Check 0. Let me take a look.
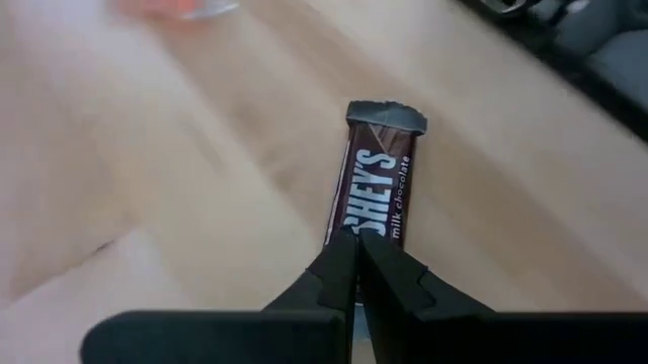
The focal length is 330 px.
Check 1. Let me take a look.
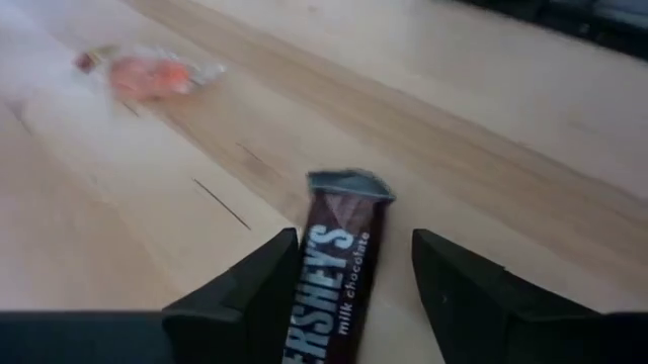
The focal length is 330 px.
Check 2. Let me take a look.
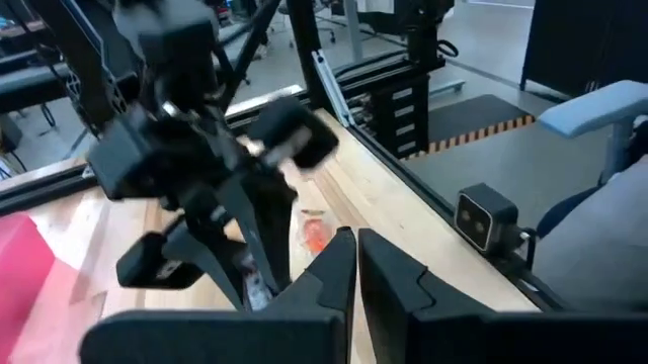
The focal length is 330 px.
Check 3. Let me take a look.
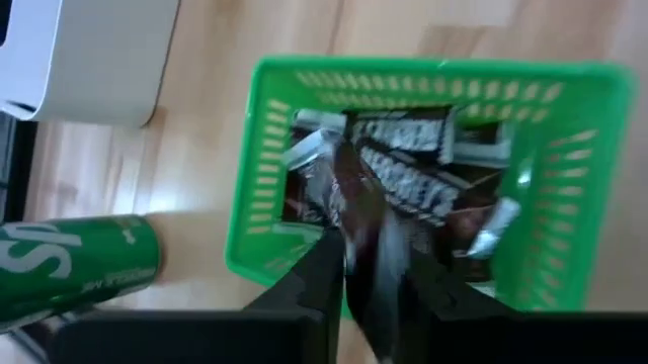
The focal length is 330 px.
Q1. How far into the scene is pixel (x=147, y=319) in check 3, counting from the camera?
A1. ~3.5 cm

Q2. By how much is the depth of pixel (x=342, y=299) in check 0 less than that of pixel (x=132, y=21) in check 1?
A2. 13.7 cm

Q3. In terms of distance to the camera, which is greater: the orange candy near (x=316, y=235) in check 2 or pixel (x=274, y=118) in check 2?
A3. the orange candy near (x=316, y=235) in check 2

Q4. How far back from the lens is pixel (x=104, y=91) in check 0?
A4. ~13.4 cm

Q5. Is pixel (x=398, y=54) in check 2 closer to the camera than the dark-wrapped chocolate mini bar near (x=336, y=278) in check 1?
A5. no

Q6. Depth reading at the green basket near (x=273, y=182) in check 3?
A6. ~18.7 cm

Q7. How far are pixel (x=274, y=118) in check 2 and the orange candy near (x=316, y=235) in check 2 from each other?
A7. ~18.4 cm

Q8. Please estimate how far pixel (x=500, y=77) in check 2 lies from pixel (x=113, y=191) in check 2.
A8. ~295.1 cm

